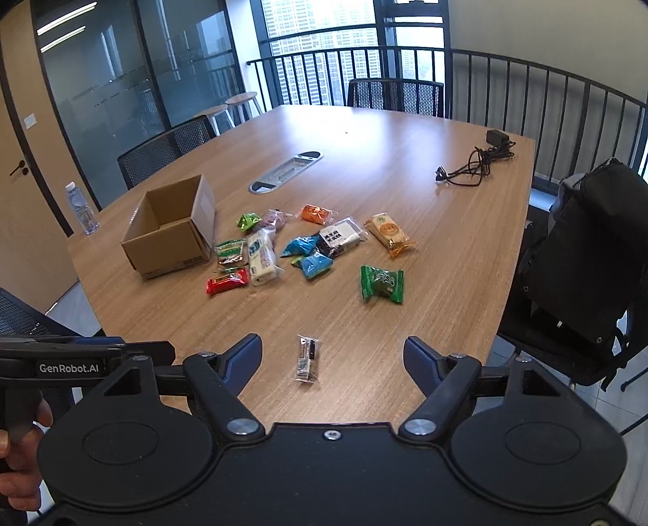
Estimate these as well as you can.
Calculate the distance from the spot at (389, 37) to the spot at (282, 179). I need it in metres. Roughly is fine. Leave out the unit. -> 1.76
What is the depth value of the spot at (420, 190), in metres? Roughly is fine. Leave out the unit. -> 0.63
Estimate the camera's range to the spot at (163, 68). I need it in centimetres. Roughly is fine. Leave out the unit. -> 177
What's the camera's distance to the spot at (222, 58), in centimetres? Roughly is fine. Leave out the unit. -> 216
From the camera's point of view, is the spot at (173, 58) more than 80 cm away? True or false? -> true
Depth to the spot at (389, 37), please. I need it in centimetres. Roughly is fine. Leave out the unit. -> 166
